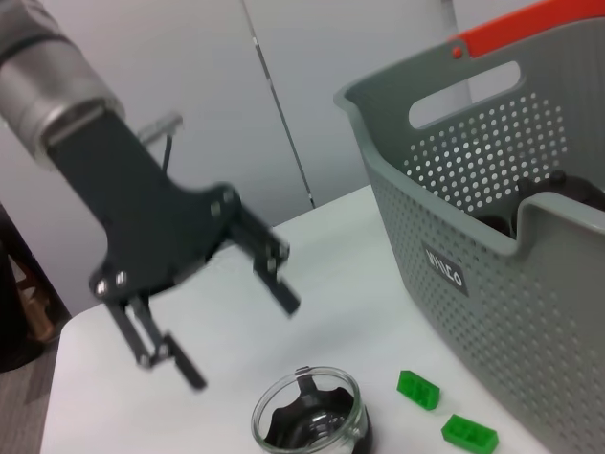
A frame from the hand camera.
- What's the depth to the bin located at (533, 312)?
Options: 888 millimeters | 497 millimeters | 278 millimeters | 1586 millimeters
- 278 millimeters
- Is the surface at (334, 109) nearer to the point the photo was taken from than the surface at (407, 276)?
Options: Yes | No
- No
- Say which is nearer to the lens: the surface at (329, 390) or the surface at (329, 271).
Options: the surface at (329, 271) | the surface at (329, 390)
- the surface at (329, 390)
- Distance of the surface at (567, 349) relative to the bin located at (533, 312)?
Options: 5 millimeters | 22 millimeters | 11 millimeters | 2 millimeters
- 22 millimeters
